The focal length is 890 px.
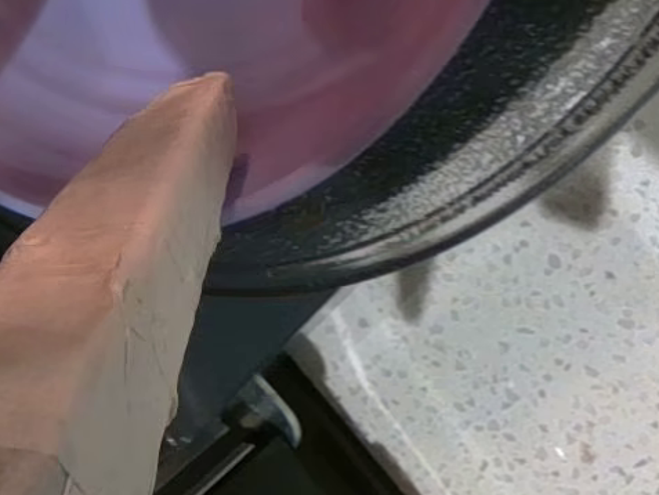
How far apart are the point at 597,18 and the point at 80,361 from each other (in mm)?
77

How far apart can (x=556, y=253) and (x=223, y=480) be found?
4.31 inches

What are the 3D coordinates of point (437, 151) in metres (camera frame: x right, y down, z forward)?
(0.017, -0.015, 0.137)

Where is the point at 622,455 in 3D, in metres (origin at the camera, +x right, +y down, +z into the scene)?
(0.076, 0.054, 0.228)

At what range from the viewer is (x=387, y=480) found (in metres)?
0.28

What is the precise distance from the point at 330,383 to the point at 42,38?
0.466 feet

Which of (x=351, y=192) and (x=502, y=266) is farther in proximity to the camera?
(x=502, y=266)

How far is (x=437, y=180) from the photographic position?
0.457ft

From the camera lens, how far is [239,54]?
15.6 cm

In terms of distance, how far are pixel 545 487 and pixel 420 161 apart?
141mm

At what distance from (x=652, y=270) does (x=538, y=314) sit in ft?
0.11

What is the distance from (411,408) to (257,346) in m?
0.06

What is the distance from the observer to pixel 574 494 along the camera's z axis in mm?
242

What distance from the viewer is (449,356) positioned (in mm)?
250

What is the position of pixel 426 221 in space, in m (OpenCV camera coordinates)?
(0.016, -0.004, 0.143)

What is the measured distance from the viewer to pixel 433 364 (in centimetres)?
25.5

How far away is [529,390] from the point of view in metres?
0.24

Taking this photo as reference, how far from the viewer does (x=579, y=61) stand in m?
0.12

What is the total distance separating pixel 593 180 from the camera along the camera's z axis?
202 mm
